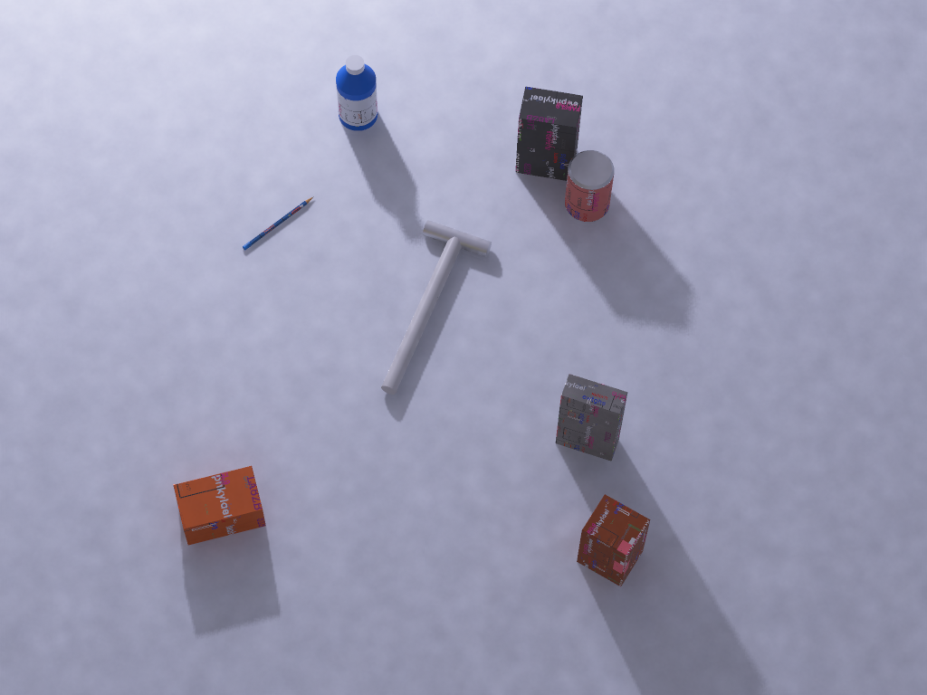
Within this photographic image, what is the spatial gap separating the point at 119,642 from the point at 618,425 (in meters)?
0.807

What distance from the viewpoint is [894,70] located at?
3.525 metres

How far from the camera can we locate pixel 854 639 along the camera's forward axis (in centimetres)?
306.4

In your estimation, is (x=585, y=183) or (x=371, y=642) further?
(x=585, y=183)

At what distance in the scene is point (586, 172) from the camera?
10.820ft

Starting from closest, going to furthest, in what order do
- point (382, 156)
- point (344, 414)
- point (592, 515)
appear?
point (592, 515) < point (344, 414) < point (382, 156)

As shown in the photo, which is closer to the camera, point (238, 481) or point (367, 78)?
point (238, 481)

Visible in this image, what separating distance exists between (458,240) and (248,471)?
1.741 ft

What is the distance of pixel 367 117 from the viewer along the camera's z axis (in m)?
3.432

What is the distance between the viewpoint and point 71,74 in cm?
350.5

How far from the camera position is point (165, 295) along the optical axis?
3.315 metres

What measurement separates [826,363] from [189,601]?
1.062m

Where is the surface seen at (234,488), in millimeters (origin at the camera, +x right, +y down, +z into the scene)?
(-342, 211, 3094)

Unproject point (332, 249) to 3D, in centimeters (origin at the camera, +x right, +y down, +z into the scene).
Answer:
(-21.2, -15.9, 335.6)

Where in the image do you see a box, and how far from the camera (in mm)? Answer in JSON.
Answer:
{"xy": [219, 505], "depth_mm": 3081}

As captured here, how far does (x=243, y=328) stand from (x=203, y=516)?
356 mm

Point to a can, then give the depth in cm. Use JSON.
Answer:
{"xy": [588, 185], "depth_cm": 328.6}

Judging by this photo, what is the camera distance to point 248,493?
309.0 centimetres

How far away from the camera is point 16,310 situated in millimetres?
3299
